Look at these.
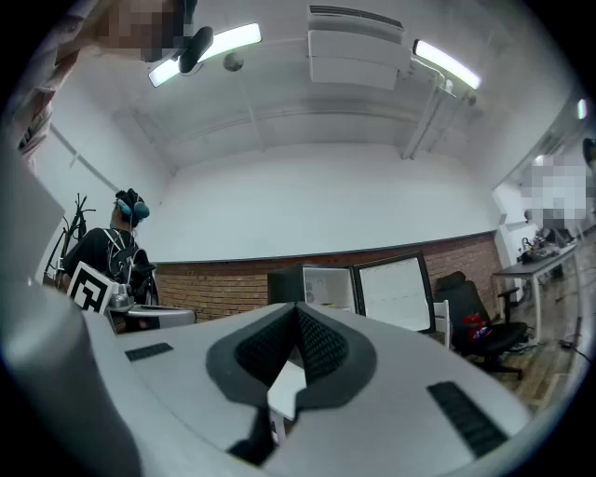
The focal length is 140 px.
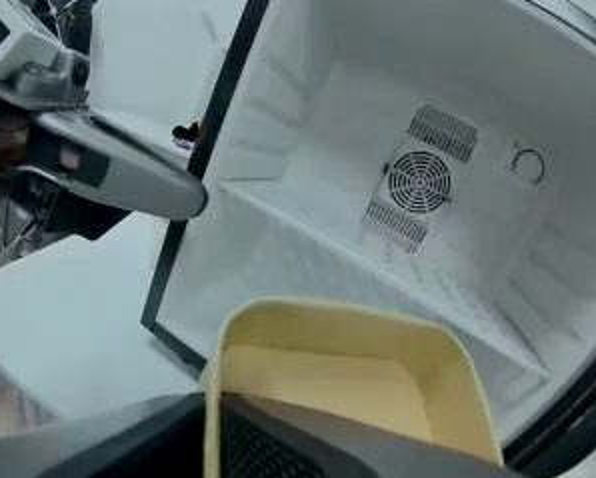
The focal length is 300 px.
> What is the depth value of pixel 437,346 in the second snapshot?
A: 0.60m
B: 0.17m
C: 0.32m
B
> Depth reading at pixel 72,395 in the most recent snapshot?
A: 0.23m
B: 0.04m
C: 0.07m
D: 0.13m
A
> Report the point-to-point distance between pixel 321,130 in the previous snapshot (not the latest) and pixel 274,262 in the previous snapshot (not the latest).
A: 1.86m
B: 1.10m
A
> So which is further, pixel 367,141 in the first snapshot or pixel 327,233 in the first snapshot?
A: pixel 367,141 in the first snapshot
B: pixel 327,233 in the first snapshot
A
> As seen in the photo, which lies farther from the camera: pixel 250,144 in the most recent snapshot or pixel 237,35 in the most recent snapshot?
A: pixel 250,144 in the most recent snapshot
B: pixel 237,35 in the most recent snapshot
A
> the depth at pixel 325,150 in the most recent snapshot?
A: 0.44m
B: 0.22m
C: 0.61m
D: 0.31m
A
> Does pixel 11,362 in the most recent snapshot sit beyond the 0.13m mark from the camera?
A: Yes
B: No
A
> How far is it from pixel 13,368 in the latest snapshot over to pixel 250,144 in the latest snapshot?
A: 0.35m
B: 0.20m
A
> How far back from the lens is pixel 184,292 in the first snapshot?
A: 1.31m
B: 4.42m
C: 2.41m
A
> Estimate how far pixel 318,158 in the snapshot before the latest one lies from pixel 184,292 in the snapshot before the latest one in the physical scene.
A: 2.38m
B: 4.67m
A
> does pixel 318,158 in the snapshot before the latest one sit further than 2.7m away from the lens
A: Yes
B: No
B
